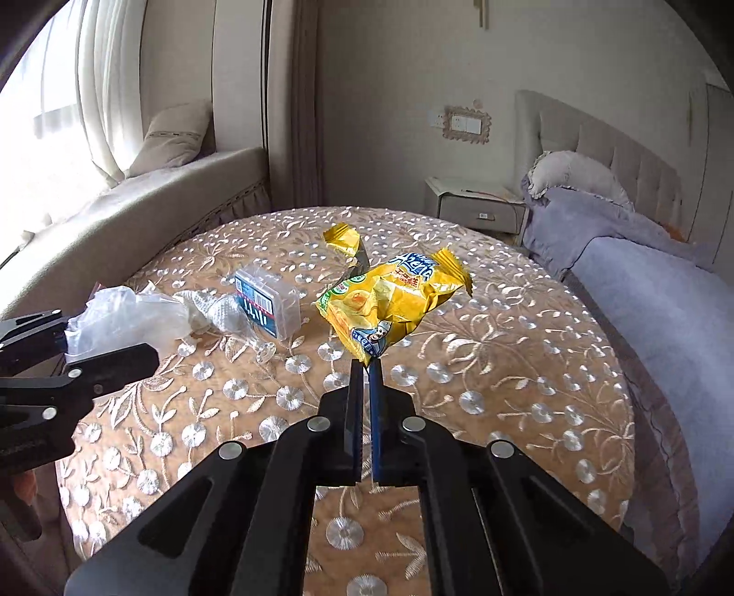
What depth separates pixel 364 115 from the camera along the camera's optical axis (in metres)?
1.248

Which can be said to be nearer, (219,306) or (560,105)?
(219,306)

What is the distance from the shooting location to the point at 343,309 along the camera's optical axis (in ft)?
0.465

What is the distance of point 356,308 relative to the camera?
5.45 inches

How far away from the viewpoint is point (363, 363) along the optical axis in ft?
0.389

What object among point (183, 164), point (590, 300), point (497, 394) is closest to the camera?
point (497, 394)

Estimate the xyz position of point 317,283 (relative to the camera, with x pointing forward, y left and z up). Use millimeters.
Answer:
(368, 65, 23)

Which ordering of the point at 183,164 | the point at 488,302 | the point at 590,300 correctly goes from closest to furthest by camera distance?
the point at 488,302, the point at 590,300, the point at 183,164

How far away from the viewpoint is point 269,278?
272 mm

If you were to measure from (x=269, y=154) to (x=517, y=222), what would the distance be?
1162 mm

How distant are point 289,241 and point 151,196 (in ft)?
1.132

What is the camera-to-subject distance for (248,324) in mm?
291

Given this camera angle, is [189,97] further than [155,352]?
Yes

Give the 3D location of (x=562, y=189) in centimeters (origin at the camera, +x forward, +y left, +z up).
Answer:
(103.0, -93.5, 53.6)

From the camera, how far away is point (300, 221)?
548 millimetres

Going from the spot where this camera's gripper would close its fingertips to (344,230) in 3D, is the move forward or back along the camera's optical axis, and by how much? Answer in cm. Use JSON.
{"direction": "forward", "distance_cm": 5.2}

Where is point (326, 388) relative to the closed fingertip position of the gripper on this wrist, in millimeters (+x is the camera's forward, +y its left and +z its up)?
(108, 36, -40)

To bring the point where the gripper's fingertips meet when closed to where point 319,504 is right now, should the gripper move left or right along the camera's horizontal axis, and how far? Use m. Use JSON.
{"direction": "left", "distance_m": 0.034}

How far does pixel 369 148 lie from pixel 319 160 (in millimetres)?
305

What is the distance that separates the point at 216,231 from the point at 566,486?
0.674 meters

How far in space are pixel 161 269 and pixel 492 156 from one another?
161.6 centimetres

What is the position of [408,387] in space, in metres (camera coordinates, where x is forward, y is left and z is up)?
(0.239, -0.037, -0.076)

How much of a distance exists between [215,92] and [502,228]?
1474mm

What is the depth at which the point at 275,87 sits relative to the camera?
30.70 inches

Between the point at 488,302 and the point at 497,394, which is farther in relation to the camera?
the point at 488,302

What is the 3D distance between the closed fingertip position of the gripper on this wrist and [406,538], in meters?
0.122

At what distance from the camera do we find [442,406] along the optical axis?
0.223 meters
